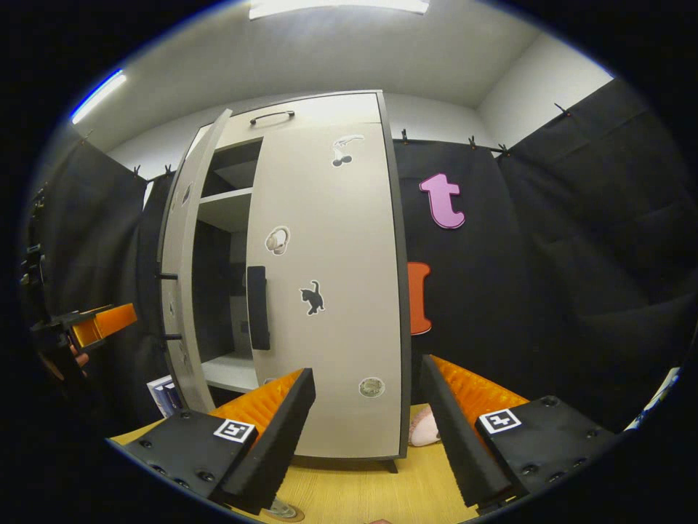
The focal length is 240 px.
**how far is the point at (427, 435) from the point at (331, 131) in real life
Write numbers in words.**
Ninety-five centimetres

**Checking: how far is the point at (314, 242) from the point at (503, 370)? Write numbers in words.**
One hundred two centimetres

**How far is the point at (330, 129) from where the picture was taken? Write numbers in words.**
Forty-one centimetres

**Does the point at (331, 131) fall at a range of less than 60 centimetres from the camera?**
Yes

